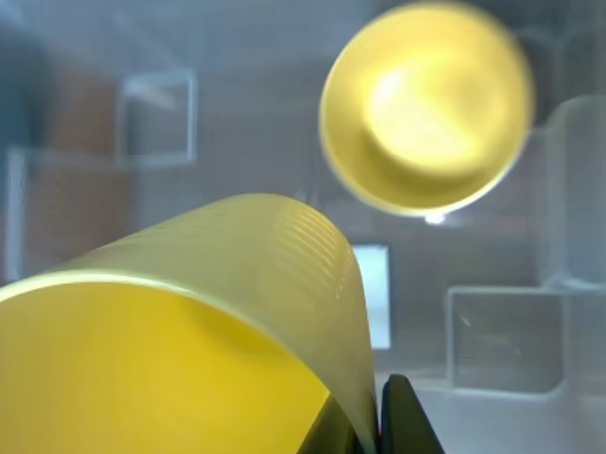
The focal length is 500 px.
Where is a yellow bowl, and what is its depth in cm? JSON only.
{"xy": [428, 89], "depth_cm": 32.0}
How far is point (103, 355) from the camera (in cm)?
12.3
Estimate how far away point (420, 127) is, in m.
0.325
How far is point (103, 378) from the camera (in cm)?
12.3
